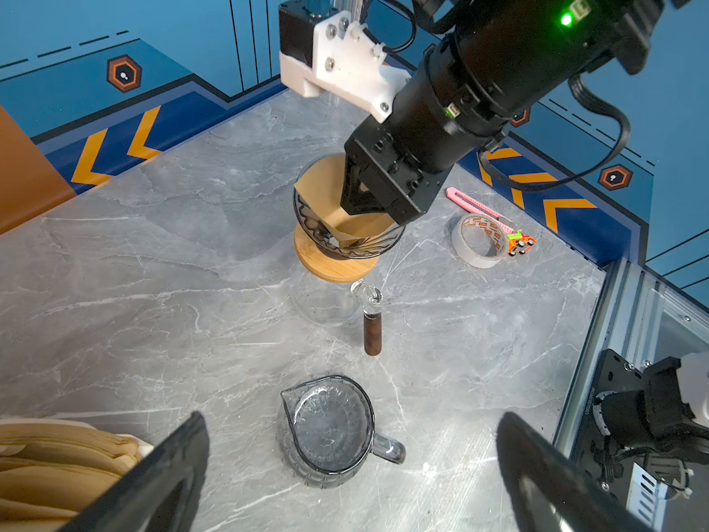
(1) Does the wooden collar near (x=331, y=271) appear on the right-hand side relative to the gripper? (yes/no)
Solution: No.
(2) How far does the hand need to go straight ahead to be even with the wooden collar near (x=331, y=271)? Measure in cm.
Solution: About 21.1 cm.
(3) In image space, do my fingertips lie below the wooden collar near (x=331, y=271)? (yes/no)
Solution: Yes.
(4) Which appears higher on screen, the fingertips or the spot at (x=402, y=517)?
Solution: The fingertips.
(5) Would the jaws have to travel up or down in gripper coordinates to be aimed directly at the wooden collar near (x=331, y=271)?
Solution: Down.
